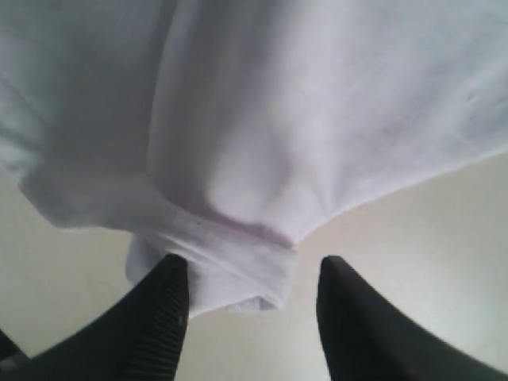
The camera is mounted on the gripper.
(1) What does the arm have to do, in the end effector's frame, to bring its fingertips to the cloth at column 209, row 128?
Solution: 0.6in left, 1.7in up and 0.9in forward
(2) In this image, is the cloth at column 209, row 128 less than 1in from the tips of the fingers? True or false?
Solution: false
